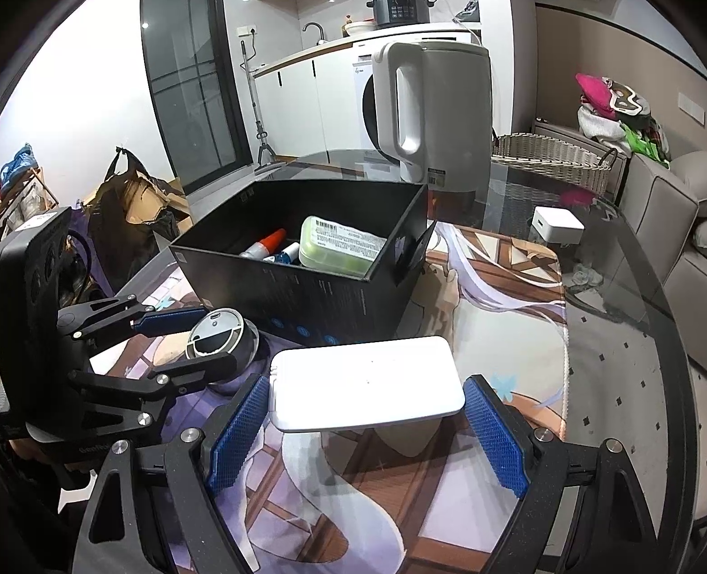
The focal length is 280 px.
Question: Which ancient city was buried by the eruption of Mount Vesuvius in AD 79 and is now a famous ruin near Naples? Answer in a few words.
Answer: Pompeii, in Italy

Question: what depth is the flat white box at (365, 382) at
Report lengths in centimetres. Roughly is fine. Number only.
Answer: 11

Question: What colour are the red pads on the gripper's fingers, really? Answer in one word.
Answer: Blue

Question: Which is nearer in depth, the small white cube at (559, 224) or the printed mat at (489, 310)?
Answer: printed mat

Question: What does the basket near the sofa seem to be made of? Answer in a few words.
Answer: Woven wicker

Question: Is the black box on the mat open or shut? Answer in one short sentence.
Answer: The black box is open at the top.

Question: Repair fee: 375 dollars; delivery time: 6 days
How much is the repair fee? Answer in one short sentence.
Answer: The repair fee is 375 dollars.

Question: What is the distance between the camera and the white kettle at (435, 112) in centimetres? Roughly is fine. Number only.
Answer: 29

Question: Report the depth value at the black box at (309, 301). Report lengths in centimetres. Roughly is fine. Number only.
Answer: 15

